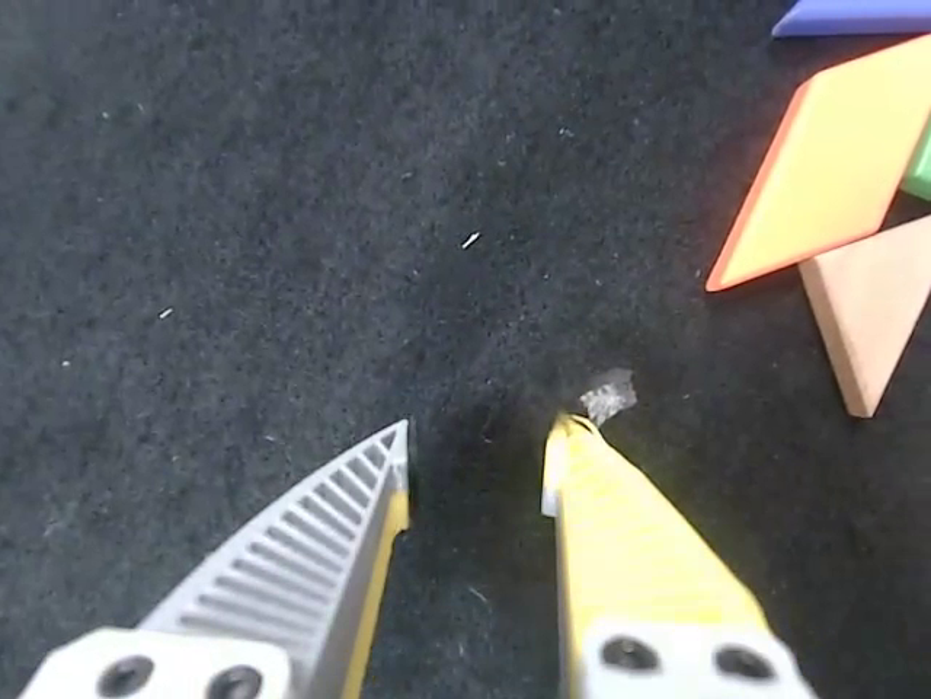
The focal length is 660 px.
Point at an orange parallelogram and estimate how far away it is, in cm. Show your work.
Position in the image: (838, 156)
Opposite edges: (774, 141), (892, 197)
Apparent span = √((892 - 774)² + (197 - 141)²) = 131 px
Actual span ≈ 2.6 cm
Distance = focal length · actual span / apparent span = 660 · 2.6 / 131 = 13.1 cm
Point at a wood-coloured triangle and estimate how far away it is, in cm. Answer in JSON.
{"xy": [867, 287], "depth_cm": 13.4}
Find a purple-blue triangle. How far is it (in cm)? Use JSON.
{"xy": [800, 25], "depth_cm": 14.0}
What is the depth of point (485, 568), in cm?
14.3
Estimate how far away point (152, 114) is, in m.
0.149
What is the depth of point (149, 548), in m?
0.146
